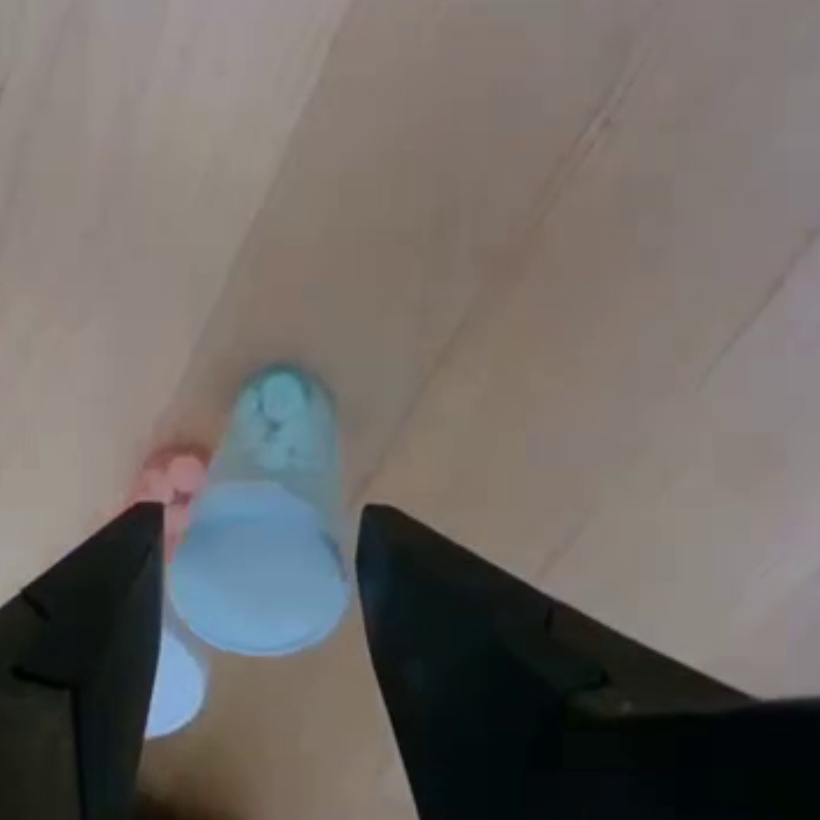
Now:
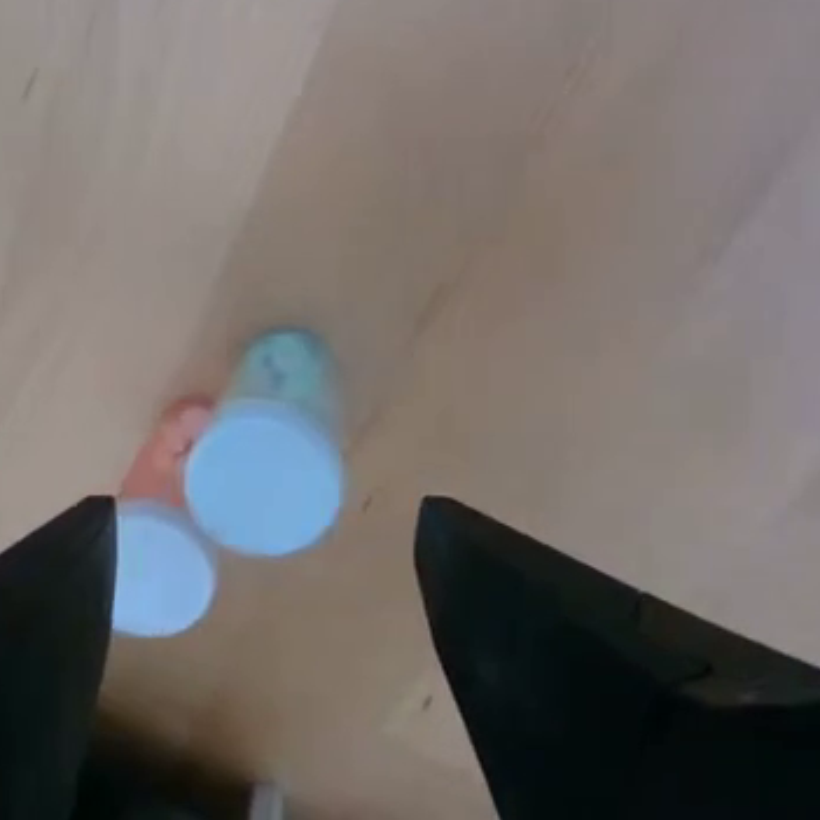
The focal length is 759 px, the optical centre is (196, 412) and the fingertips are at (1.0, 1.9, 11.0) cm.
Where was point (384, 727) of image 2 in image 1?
[372, 785]
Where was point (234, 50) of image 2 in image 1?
[225, 62]
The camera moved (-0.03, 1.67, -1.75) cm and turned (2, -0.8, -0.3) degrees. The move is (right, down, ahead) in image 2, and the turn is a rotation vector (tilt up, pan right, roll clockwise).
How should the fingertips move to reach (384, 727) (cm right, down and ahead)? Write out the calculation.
Same point in image 1: (372, 785)
Lens distortion: small
Corrected for the turn = (372, 785) rotated by (-2, 0.8, 0.3) degrees = (384, 821)
Shift in y = 821 - 727 = 94 px
Pixels from centre = 821 - 412 = 409 px
Depth = (focal length * move down - pixels from centre * move ahead) / shift = (759 * 1.67 - 409 * (-1.75)) / 94 = (1267.53 - (-715.75)) / 94 = 1983.28 / 94 = 21.1 cm
Right of the camera = (x - centre x) * depth / focal length = (384 - 196) * 21.1 / 759 = 5.2 cm
Down from the camera = (y - centre y) * depth / focal length = (727 - 412) * 21.1 / 759 = 8.8 cm
Offset = (right, down, depth) - fingertips = (5.2, 8.8, 21.1) - (1.0, 1.9, 11.0) = (4.2, 6.9, 10.1) cm
If I closed now, would that point be between the fingertips? no
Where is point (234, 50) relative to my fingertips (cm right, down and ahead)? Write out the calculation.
Same point in image 1: (225, 62)
Lens distortion: small
Corrected for the turn = (225, 62) rotated by (-2, 0.8, 0.3) degrees = (237, 94)
Shift in y = 94 - 50 = 44 px
Pixels from centre = 94 - 412 = -318 px
Depth = (focal length * move down - pixels from centre * move ahead) / shift = (759 * 1.67 - (-318) * (-1.75)) / 44 = (1267.53 - 556.5) / 44 = 711.03 / 44 = 16.2 cm
Right of the camera = (x - centre x) * depth / focal length = (234 - 196) * 16.2 / 759 = 0.8 cm
Down from the camera = (y - centre y) * depth / focal length = (50 - 412) * 16.2 / 759 = -7.7 cm
Offset = (right, down, depth) - fingertips = (0.8, -7.7, 16.2) - (1.0, 1.9, 11.0) = (-0.2, -9.6, 5.2) cm
If I closed now, would that point be between the fingertips? no
